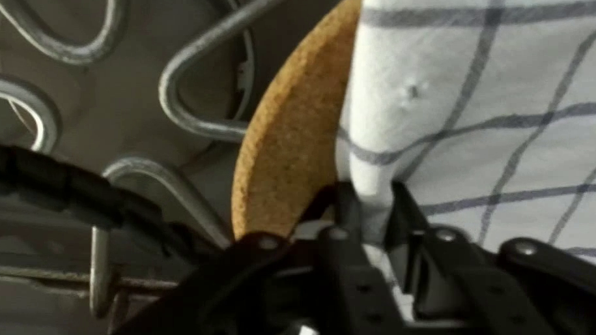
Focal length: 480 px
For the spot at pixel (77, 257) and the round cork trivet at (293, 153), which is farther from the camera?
spot at pixel (77, 257)
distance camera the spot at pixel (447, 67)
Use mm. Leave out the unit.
134
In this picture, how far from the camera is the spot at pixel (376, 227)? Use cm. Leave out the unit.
16
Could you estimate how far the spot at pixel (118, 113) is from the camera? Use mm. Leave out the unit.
199
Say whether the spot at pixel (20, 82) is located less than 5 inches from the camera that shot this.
No.
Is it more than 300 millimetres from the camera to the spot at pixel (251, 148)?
No.
